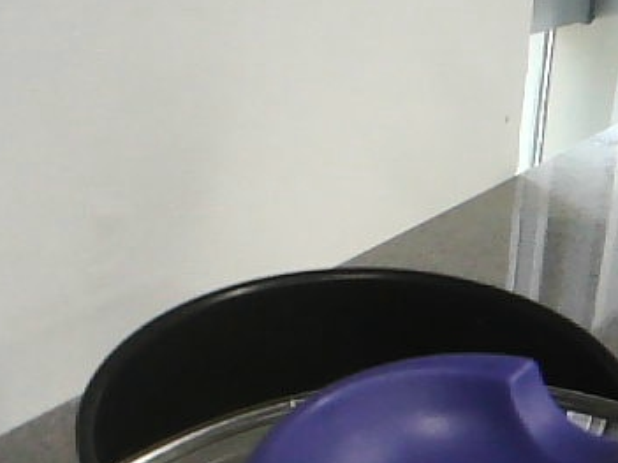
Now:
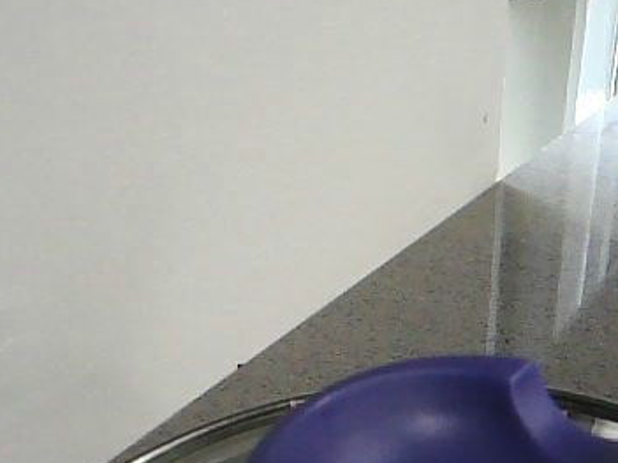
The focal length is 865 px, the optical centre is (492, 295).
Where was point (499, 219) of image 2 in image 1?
[511, 202]
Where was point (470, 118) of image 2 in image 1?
[491, 116]
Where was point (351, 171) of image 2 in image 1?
[381, 147]
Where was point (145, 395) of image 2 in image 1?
hidden
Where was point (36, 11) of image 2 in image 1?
[153, 4]
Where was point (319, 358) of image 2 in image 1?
hidden
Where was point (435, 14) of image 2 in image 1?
[460, 27]
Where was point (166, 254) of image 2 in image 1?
[231, 191]
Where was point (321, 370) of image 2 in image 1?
hidden
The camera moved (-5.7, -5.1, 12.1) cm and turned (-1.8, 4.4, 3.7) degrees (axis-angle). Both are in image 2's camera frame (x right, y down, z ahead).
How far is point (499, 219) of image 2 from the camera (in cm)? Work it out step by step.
Same point in image 1: (511, 202)
Lens distortion: small
Corrected for the turn = (511, 202) rotated by (1.8, -4.4, -3.7) degrees = (438, 175)
Shift in x = 438 - 499 = -61 px
Pixels from centre = 438 - 492 = -54 px
Depth = (focal length * move right - pixels from centre * move ahead) / shift = (865 * (-5.7) - (-54) * 12.1) / (-61) = (-4930.5 - (-653.4)) / (-61) = -4277.1 / (-61) = 70.1 cm
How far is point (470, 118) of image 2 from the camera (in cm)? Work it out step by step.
Same point in image 1: (491, 116)
Lens distortion: small
Corrected for the turn = (491, 116) rotated by (1.8, -4.4, -3.7) degrees = (412, 89)
Shift in x = 412 - 470 = -58 px
Pixels from centre = 412 - 492 = -80 px
Depth = (focal length * move right - pixels from centre * move ahead) / shift = (865 * (-5.7) - (-80) * 12.1) / (-58) = (-4930.5 - (-968)) / (-58) = -3962.5 / (-58) = 68.3 cm
